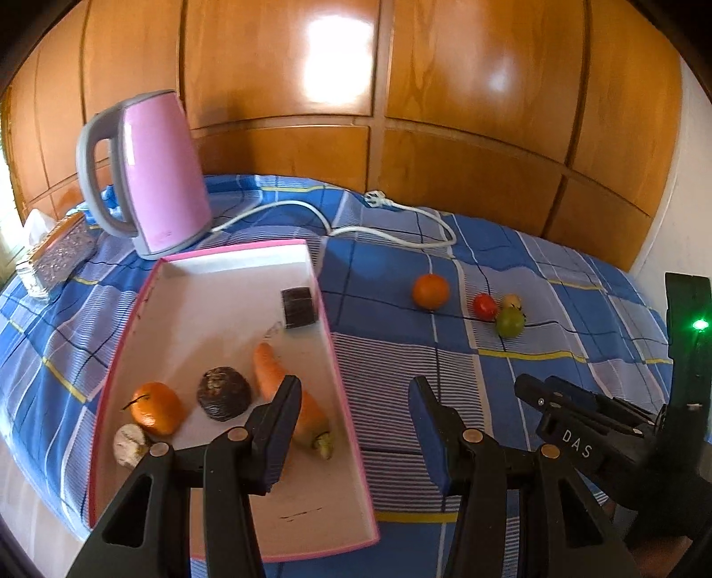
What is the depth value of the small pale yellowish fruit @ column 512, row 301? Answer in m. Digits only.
0.273
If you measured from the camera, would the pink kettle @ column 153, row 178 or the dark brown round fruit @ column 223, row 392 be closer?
dark brown round fruit
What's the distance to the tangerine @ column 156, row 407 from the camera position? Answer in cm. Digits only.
13.9
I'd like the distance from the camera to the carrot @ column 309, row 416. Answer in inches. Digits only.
6.1
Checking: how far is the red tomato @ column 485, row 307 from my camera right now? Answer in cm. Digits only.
26.6
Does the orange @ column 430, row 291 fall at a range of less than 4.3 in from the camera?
no
